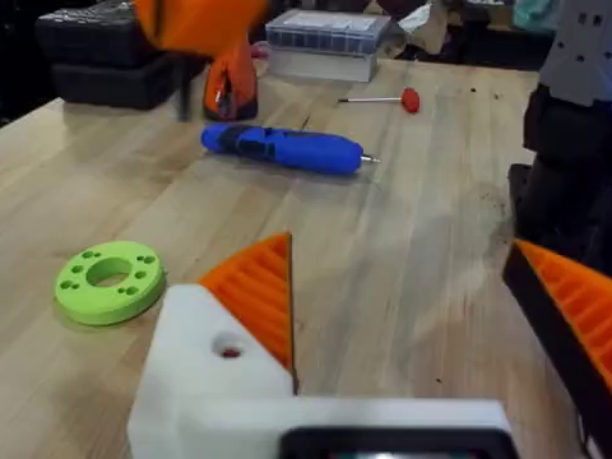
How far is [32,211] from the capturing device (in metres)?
0.495

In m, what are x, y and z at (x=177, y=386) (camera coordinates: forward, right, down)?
(0.117, -0.033, 0.040)

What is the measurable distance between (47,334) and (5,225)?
18.2 cm

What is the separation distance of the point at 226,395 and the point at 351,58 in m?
0.766

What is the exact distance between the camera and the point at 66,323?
1.214 ft

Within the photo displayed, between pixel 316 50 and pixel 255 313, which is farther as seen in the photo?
pixel 316 50

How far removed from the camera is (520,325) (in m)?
0.379

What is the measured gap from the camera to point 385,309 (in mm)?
390

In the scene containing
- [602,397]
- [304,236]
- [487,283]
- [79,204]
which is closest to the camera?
[602,397]

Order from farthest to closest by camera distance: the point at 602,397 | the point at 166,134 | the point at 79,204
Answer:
the point at 166,134 → the point at 79,204 → the point at 602,397

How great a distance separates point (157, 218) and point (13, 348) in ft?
0.612

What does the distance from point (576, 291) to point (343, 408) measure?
11.6 centimetres

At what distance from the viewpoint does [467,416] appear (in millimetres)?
102

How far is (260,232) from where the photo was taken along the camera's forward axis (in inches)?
18.52

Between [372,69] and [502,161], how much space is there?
327 millimetres

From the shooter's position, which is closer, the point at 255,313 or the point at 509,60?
the point at 255,313

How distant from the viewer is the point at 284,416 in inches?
3.94

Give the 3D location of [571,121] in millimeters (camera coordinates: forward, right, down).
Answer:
(384, 214, -87)

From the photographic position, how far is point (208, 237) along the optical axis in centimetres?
46.3

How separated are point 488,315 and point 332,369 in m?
0.142

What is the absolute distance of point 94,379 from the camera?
1.079 feet

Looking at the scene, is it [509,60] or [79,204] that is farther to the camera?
[509,60]

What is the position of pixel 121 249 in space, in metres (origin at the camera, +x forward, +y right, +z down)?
(0.414, -0.167, 0.018)
